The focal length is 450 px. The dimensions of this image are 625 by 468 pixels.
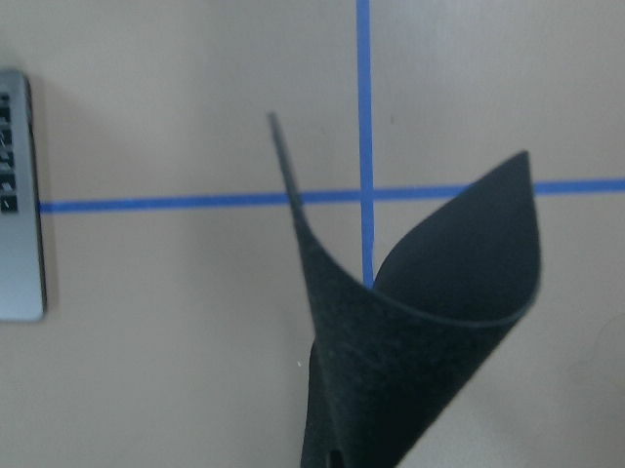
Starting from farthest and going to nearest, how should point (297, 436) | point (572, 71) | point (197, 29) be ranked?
1. point (297, 436)
2. point (197, 29)
3. point (572, 71)

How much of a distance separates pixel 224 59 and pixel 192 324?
8.64 inches

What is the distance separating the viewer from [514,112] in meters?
0.336

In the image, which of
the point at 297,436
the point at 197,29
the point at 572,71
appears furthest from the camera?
the point at 297,436

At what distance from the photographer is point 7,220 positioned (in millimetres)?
390

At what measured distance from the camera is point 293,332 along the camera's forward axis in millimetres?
373

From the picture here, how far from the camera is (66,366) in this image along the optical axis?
0.402 meters

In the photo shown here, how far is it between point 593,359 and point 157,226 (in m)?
0.363

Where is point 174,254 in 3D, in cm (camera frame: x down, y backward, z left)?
(1.9, -37.9, 11.7)

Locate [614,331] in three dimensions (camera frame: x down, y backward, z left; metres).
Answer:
(0.076, -0.342, -0.230)

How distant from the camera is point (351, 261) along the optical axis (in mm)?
362

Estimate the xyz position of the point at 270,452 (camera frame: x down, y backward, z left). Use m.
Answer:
(0.190, -0.386, 0.036)

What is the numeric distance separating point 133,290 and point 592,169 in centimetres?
37.8

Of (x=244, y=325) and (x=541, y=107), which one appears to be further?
(x=244, y=325)

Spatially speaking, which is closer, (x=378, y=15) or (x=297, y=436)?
(x=378, y=15)

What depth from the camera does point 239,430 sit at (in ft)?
1.272

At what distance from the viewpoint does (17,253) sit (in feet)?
1.286

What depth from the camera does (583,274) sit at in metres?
0.341

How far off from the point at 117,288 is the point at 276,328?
0.143 m

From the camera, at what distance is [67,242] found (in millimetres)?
391

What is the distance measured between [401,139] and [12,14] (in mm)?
343

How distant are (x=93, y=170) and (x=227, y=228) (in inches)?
4.96
